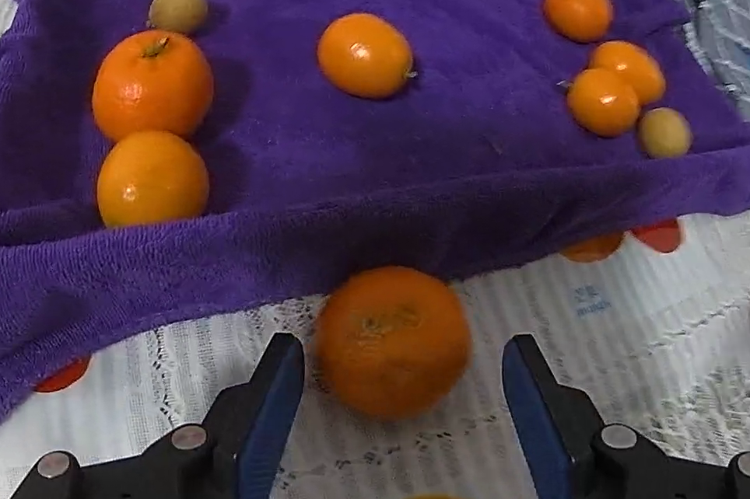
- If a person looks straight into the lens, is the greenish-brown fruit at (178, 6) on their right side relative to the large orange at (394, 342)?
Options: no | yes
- yes
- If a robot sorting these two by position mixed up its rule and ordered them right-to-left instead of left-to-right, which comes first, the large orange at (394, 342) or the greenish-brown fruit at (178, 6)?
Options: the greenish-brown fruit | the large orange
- the large orange
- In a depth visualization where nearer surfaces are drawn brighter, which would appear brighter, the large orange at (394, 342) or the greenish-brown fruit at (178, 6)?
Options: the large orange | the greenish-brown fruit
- the large orange
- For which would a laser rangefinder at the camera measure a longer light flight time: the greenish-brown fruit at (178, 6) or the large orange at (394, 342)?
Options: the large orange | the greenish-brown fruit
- the greenish-brown fruit
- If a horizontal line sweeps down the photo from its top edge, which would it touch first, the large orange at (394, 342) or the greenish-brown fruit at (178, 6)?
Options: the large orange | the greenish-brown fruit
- the greenish-brown fruit
